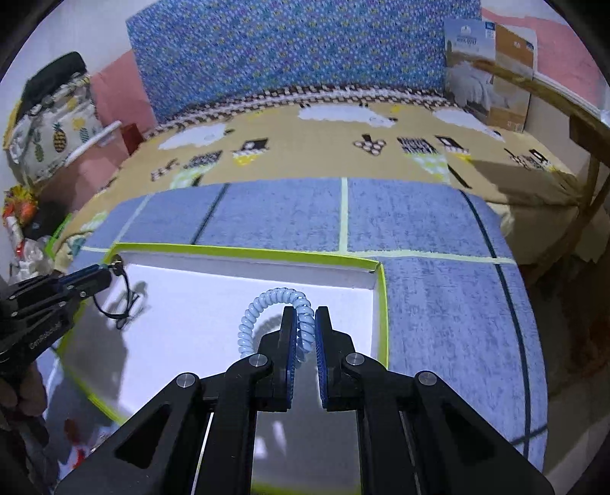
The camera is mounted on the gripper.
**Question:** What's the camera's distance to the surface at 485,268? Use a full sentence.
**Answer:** Seen from the camera, the surface at 485,268 lies at a depth of 16.9 cm.

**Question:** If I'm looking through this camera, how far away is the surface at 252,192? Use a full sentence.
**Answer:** The distance between the lens and the surface at 252,192 is 27.7 cm.

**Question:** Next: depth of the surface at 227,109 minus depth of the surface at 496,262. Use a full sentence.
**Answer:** The extra depth of the surface at 227,109 over the surface at 496,262 is 73.4 cm.

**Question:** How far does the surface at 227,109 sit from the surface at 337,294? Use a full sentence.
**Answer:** The real-world distance between the surface at 337,294 and the surface at 227,109 is approximately 109.1 cm.

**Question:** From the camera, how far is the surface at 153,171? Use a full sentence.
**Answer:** From the lens, the surface at 153,171 is about 55.5 cm away.

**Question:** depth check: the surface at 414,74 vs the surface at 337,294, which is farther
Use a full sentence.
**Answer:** Between the surface at 414,74 and the surface at 337,294, the more distant from the lens is the surface at 414,74.

